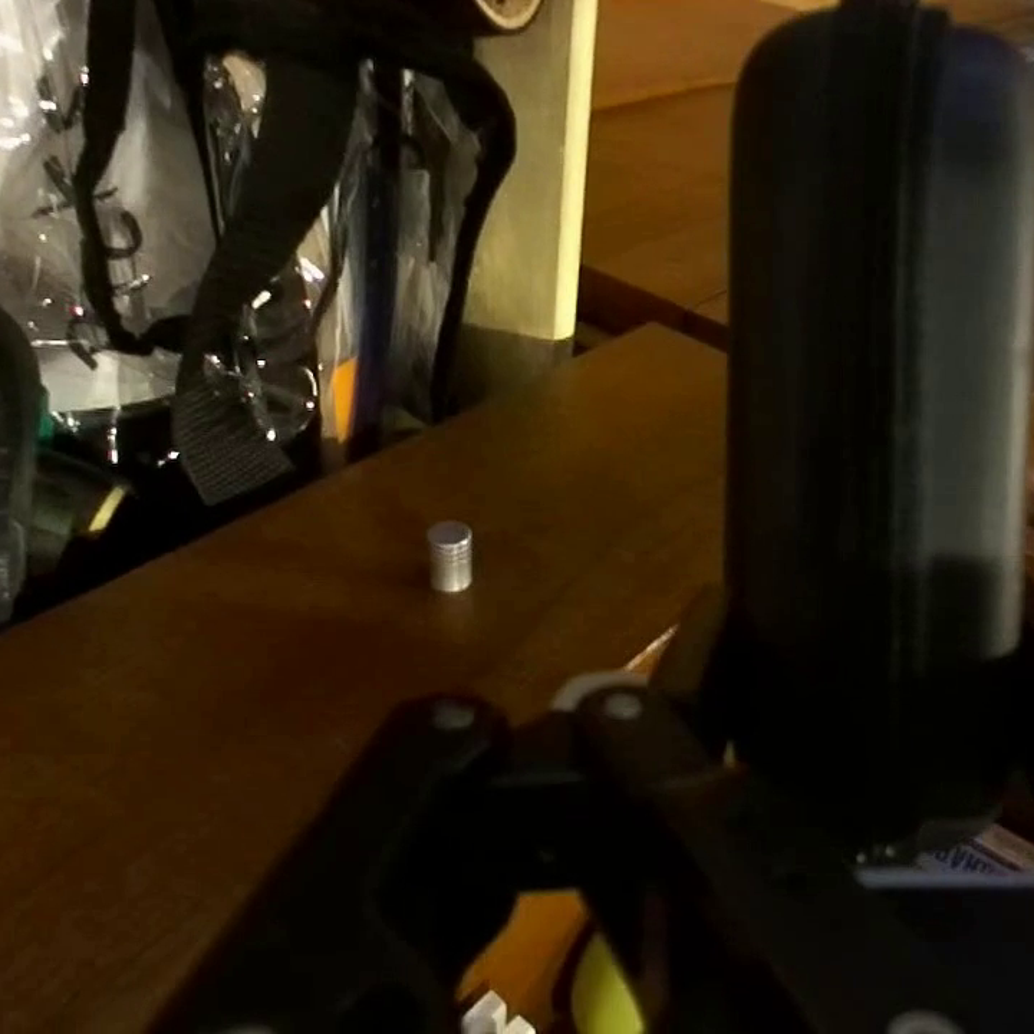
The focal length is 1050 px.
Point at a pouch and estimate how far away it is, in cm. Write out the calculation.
Pixel: (879, 358)
Edges: (727, 416), (1027, 429)
Size in pixels = sqrt((1027 - 727)^2 + (429 - 416)^2) = 300 px
True size ≈ 4.0 cm
Distance from the camera = focal length * true size / size in pixels = 1050 * 4.0 / 300 = 14.0 cm
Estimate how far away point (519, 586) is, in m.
0.295
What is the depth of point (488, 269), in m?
0.388
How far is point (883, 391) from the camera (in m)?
0.132
